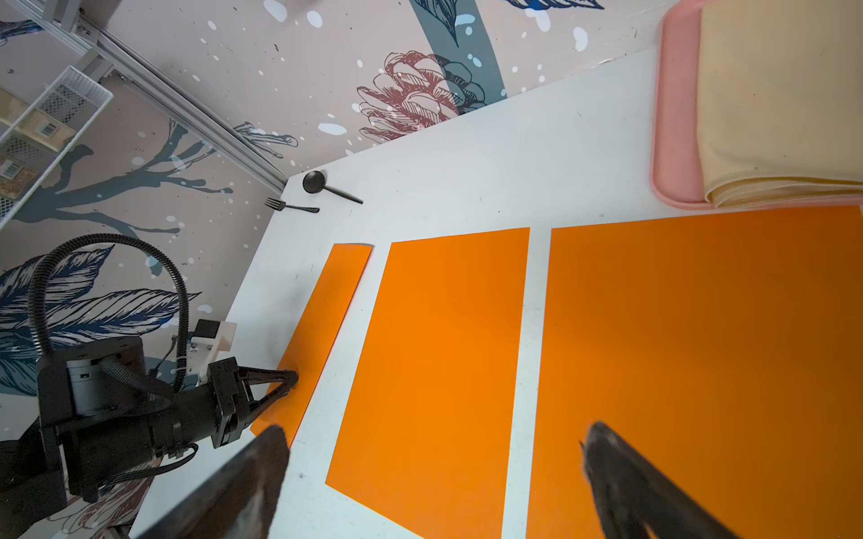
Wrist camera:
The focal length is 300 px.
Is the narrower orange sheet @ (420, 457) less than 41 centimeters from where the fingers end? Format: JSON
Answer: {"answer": true}
